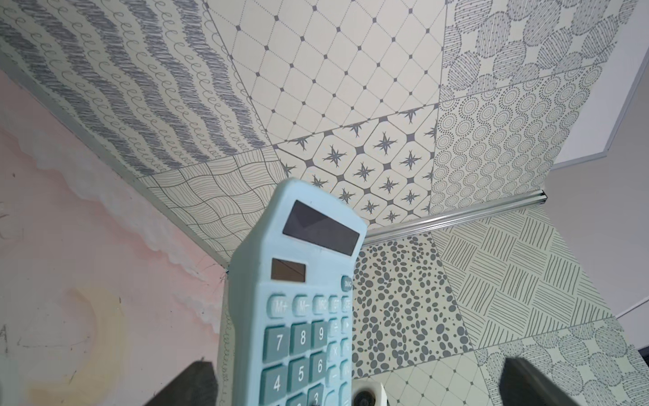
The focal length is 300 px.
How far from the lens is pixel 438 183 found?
0.77 meters

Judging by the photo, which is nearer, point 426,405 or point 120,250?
point 120,250

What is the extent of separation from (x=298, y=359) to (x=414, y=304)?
682mm

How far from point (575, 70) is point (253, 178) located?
68.2 centimetres

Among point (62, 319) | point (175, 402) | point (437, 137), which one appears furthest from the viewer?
point (437, 137)

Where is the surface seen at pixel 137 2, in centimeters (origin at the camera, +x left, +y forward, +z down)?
(23.6, 41.9, -24.0)

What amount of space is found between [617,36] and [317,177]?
625 millimetres

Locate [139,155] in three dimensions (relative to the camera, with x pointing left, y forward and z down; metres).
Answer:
(0.338, 0.606, -0.082)

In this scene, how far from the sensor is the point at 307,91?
533 millimetres

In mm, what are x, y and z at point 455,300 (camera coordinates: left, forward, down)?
(-341, 752, 236)

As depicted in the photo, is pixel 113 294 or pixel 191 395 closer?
pixel 191 395

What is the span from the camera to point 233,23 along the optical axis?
445 mm

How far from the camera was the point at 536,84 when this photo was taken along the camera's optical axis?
1.836 feet

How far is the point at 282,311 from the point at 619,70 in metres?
1.00

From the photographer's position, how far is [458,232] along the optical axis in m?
0.85

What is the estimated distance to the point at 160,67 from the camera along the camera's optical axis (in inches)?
19.07

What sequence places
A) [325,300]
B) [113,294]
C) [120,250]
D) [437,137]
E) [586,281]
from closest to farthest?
[325,300] → [113,294] → [120,250] → [437,137] → [586,281]

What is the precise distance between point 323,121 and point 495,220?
1.979ft

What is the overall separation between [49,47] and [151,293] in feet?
1.26

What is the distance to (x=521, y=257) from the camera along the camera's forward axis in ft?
2.52

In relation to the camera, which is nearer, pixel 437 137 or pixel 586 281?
pixel 437 137

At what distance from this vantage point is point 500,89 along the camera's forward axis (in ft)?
1.85

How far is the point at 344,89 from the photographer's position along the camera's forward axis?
537 millimetres
